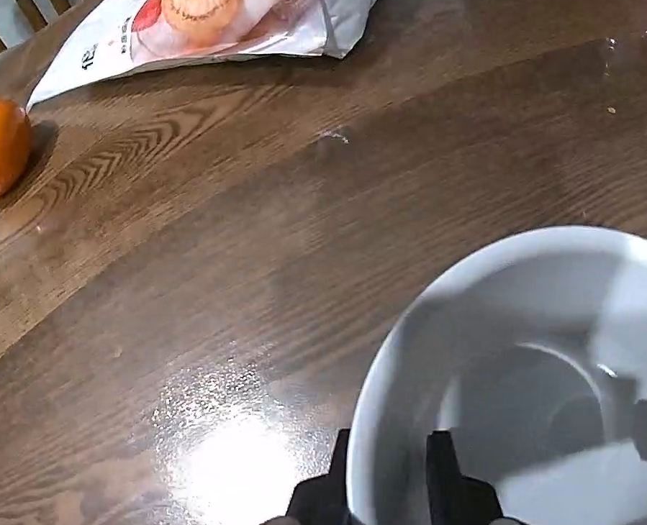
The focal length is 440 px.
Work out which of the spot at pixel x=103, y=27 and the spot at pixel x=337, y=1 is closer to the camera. the spot at pixel x=337, y=1
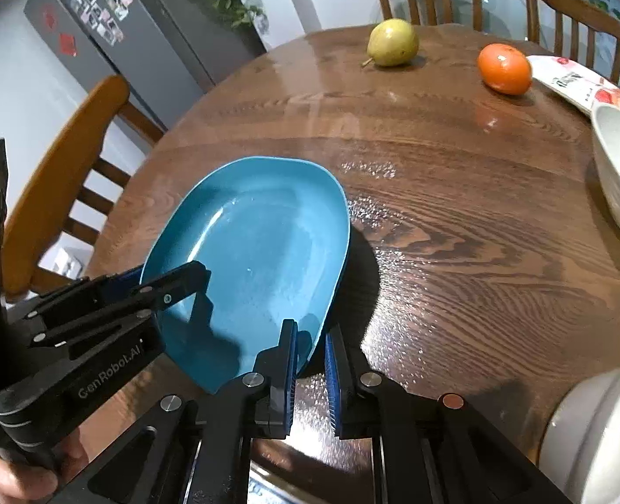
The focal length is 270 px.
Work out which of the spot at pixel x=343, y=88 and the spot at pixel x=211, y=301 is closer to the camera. the spot at pixel x=211, y=301
